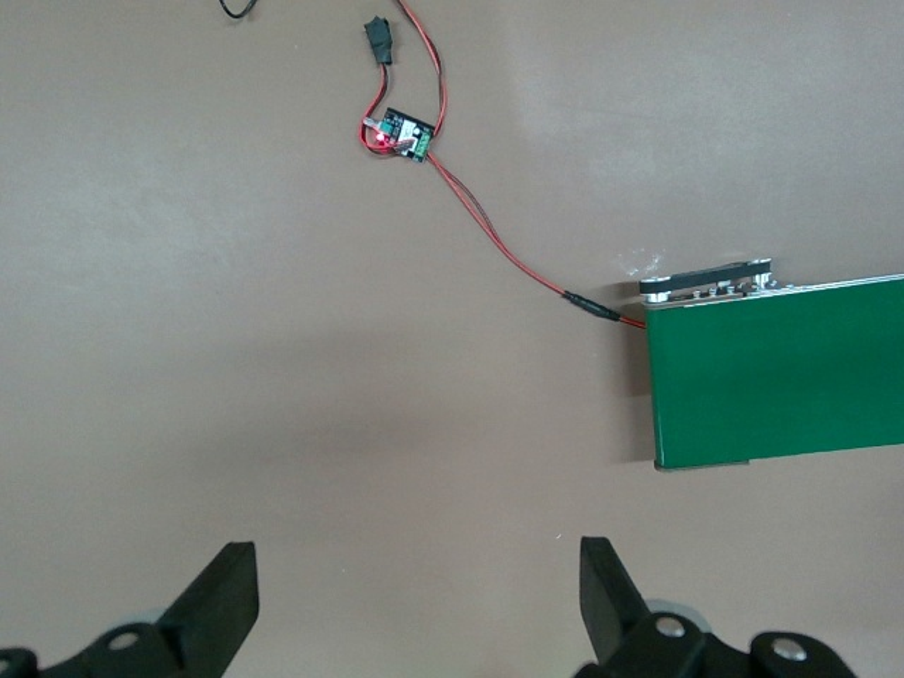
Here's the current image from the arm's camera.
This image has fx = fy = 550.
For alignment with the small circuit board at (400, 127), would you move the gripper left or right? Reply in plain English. The side of the gripper that the small circuit board is on is the left.
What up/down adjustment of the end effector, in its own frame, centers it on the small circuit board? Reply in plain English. To bring the jaws onto the small circuit board vertically in the wrist view, the gripper should travel 9.3in up.
